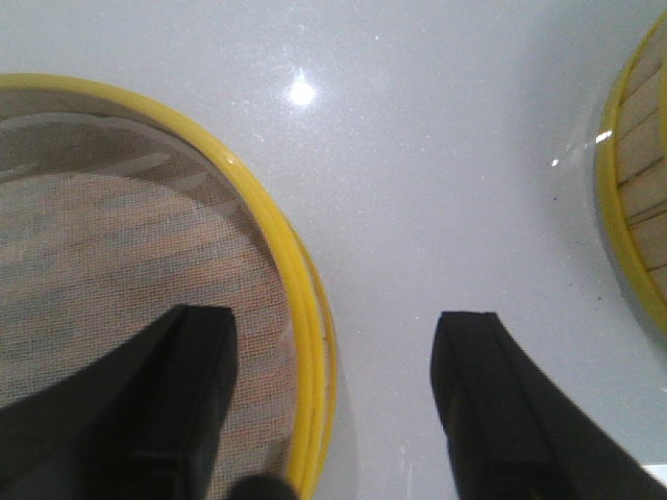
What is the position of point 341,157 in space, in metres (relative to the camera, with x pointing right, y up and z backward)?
(0.003, 0.032, -0.239)

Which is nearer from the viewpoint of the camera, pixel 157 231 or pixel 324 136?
pixel 157 231

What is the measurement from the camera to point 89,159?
215 mm

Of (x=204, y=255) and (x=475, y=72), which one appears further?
(x=475, y=72)

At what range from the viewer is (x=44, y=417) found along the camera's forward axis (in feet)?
0.229

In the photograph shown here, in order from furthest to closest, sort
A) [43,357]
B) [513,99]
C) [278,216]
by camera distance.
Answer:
[513,99] > [43,357] > [278,216]

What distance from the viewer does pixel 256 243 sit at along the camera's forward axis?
7.95 inches

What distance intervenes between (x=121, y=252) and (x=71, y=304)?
0.028 metres

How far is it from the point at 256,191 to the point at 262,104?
9.1 cm

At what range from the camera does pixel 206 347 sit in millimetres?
97

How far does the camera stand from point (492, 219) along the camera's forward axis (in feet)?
0.747

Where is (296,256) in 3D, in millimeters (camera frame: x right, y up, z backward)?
(-12, -10, -167)

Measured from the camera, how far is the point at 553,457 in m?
0.070

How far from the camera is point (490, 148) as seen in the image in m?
0.235

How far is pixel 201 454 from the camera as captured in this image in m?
0.080

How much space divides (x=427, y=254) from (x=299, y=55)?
11.6 centimetres

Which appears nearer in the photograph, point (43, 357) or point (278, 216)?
point (278, 216)

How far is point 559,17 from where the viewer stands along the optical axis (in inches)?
9.77

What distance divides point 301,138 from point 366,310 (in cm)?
8.7

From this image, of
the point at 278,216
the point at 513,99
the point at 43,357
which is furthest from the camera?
the point at 513,99

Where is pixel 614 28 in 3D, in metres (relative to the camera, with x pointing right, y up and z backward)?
(0.133, 0.094, -0.245)

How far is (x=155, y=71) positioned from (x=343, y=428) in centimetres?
19.0
